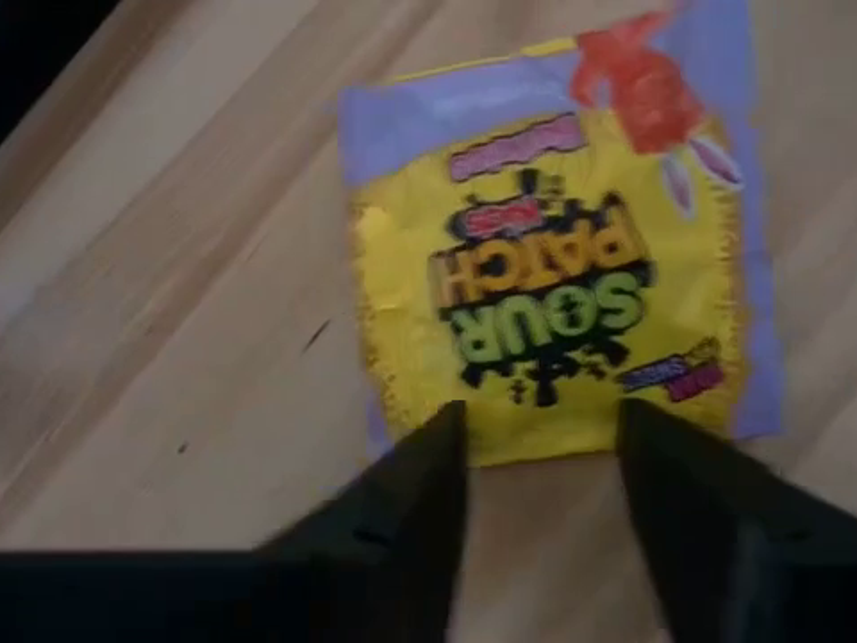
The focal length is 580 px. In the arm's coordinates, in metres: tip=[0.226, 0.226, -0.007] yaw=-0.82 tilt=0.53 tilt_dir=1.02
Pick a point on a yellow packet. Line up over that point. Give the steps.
Yellow packet: at (532, 429)
Spot straight below the gripper: (537, 428)
Error right in the picture ≈ -0.001 m
Error up in the picture ≈ 0.001 m
Picture right, in the arm's axes = (cos(yaw), sin(yaw)) = (cos(-0.82), sin(-0.82)) = (0.682, -0.731)
Picture up, in the arm's axes = (-sin(yaw), cos(yaw)) = (0.731, 0.682)
Move = error right * picture right + error up * picture up = -0.001 * (0.682, -0.731) + 0.001 * (0.731, 0.682) = (0.000, 0.001) m
Target = tip + move = (0.226, 0.226) + (0.000, 0.001) = (0.226, 0.227) m
Distance to move = sqrt(0.000^2 + 0.001^2) = 0.001 m
Lined up already (within 0.02 m)? 0.001 < 0.02, so yes
